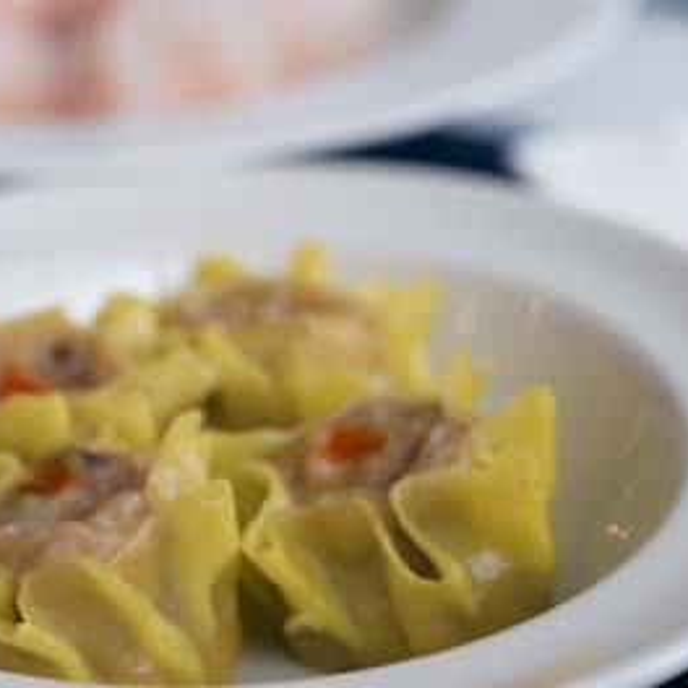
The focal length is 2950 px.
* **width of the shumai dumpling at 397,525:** 0.05 m
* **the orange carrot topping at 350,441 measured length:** 0.01 m
